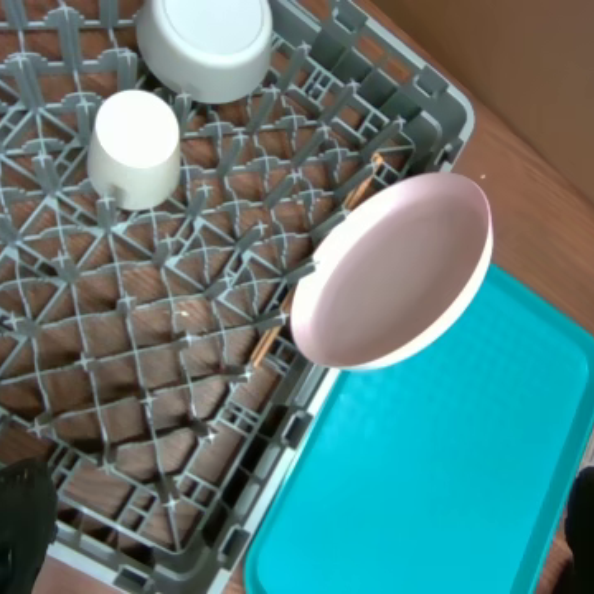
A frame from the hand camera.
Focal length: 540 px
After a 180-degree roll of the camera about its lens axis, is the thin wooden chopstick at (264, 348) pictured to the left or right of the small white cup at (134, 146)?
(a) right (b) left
b
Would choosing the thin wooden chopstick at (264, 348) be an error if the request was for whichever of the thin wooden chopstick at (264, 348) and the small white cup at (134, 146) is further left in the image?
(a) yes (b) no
a
